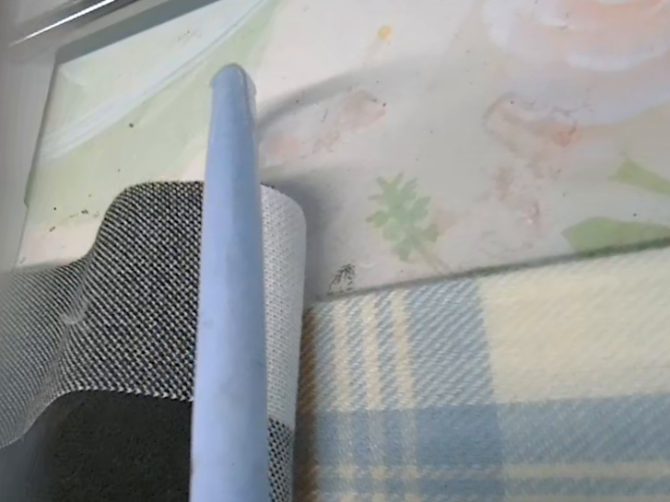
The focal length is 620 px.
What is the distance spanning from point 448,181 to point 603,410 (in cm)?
9.3

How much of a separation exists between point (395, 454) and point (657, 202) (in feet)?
0.35

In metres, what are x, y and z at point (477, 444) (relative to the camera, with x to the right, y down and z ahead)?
(0.041, 0.055, 0.190)

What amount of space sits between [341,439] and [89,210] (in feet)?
0.60

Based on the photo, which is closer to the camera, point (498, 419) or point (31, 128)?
point (498, 419)

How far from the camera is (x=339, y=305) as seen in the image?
0.750 ft

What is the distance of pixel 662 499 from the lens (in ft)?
0.56

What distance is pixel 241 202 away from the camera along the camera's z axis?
12.5cm

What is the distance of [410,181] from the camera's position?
0.25 meters

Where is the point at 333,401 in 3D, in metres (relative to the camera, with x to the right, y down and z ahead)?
(-0.001, 0.048, 0.210)

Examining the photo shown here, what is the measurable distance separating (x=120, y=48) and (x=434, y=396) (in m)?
0.26

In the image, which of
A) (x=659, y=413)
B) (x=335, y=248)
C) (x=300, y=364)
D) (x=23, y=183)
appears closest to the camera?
(x=659, y=413)

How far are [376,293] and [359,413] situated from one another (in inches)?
1.65

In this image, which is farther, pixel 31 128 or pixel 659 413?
pixel 31 128

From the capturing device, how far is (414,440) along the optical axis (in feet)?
0.64

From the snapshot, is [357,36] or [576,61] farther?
[357,36]

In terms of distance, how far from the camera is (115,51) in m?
0.36

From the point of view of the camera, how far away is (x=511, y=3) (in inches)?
10.81

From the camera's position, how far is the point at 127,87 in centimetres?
34.0

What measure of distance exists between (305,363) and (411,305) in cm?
4.0

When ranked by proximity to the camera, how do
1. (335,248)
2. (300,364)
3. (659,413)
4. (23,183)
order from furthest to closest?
(23,183), (335,248), (300,364), (659,413)

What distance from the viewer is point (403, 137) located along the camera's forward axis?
262 millimetres

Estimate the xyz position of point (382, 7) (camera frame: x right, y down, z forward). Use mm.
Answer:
(16, -93, 299)
